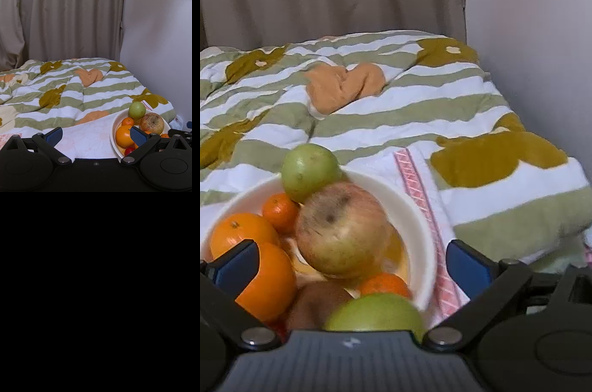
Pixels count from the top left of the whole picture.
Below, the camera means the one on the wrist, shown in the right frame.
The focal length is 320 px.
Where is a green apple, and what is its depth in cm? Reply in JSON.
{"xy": [310, 166], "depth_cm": 26.4}
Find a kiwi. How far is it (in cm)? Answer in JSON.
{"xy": [318, 303], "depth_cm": 19.8}
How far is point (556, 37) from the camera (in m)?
0.627
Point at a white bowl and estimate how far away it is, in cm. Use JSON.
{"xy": [421, 230], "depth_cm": 24.4}
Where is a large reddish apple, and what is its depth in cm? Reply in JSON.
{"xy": [342, 232], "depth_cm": 21.5}
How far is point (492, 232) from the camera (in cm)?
40.9
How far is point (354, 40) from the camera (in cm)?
111.1
